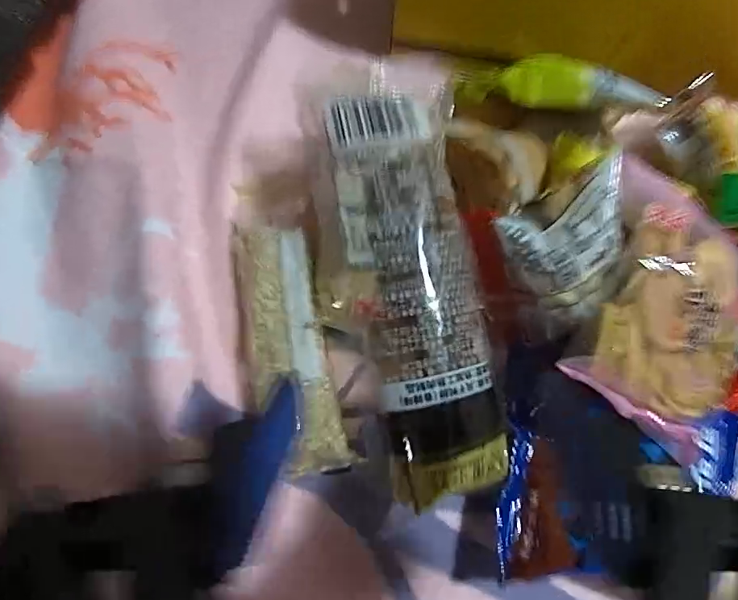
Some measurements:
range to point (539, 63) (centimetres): 18.4
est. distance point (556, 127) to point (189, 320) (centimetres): 18.0
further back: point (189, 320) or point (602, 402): point (189, 320)
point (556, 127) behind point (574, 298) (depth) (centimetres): 5.0
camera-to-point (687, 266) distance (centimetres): 15.5
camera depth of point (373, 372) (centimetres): 16.6
